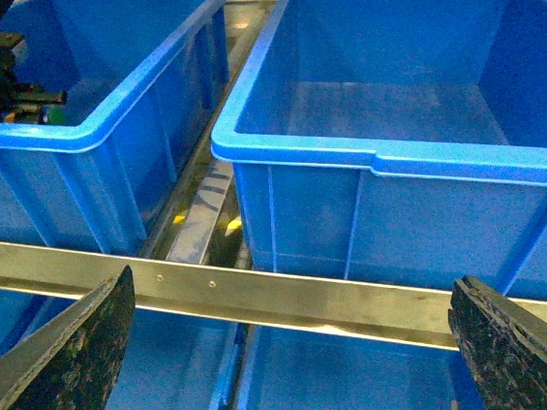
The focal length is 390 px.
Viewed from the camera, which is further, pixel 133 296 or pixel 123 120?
pixel 123 120

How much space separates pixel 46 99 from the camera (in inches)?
15.72

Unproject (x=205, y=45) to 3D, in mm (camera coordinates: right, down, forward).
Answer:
(-102, -239, 569)

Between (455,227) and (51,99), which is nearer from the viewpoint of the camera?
(455,227)

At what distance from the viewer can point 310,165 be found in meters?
0.268

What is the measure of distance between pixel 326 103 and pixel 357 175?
457 millimetres

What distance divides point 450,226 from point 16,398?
0.297 meters

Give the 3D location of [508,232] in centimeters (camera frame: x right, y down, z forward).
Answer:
(17.7, 2.0, 29.4)

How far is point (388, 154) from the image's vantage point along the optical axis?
0.824ft

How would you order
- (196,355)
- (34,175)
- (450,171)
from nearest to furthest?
1. (450,171)
2. (34,175)
3. (196,355)

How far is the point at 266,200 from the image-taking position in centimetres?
31.3

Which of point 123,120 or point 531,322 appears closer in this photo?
point 531,322

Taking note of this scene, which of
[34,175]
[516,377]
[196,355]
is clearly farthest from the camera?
[196,355]

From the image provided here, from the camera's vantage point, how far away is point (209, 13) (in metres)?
0.556

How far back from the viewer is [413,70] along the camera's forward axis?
2.375 feet

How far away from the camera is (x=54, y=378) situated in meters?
0.068

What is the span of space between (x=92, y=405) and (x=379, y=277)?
315mm

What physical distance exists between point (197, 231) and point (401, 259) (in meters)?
0.206

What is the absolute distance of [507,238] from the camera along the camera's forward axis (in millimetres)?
299

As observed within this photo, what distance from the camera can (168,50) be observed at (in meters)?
0.418

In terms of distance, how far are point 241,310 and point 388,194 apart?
0.662 ft

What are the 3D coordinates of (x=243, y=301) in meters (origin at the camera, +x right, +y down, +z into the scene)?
(-0.030, 0.097, 0.386)
